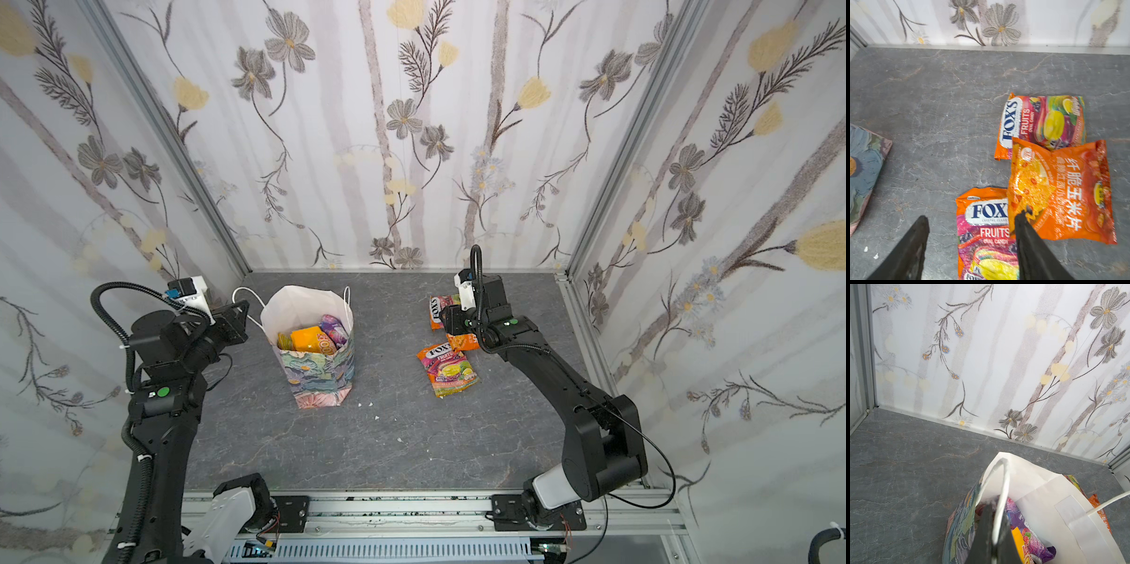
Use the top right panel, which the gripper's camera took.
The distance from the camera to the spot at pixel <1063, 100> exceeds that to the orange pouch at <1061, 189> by 2.7 inches.
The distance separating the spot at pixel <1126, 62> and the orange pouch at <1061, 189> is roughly 11.0 inches.
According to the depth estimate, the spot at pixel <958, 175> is 12.2 inches from the camera.
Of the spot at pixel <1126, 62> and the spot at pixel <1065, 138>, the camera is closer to the spot at pixel <1065, 138>.
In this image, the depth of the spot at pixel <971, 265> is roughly 9.3 inches.
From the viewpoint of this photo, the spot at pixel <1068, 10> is 13.2 inches away.
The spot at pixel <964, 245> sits 9.6 inches from the camera.
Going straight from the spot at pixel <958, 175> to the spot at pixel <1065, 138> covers 7.8 inches.
